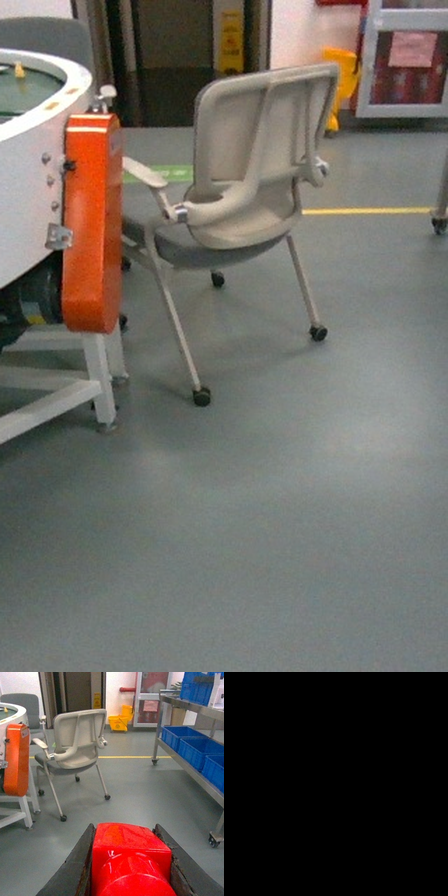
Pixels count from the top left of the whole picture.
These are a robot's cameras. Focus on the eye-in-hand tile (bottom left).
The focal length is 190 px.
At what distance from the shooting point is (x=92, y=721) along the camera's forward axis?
1.36m

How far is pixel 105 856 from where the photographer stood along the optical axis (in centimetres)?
7.4

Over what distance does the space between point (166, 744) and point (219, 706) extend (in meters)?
0.77

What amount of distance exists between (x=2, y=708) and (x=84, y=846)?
2.08 metres

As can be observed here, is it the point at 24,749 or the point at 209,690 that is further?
the point at 209,690

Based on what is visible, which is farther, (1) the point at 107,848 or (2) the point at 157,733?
(2) the point at 157,733

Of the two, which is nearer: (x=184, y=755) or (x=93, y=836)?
(x=93, y=836)

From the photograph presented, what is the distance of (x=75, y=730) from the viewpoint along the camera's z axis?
1311 mm

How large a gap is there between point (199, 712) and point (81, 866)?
5.816ft

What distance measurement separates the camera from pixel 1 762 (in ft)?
3.50

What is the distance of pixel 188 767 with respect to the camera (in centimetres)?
172.5

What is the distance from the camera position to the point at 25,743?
45.88 inches

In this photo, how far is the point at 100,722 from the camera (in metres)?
1.43

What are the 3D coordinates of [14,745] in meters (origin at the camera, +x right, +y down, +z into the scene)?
(-0.575, -0.229, 1.088)

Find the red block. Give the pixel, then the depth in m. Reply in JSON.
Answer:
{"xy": [131, 859], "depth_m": 0.070}

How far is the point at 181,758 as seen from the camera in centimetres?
187.1

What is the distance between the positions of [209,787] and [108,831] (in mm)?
1528

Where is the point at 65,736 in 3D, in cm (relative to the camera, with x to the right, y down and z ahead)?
(-32.7, -33.1, 130.1)
